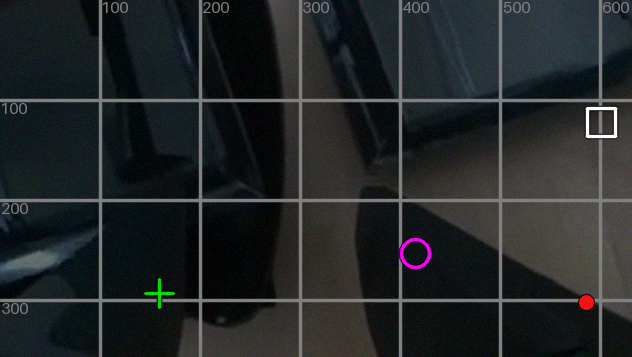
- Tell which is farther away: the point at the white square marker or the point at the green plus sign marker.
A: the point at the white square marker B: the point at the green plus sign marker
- A
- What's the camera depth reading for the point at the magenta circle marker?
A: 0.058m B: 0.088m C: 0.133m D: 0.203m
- B
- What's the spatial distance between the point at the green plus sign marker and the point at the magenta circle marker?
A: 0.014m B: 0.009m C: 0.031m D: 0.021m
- C
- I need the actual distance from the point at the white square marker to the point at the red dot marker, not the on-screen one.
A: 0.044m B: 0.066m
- B
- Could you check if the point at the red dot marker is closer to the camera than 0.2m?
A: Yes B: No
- A
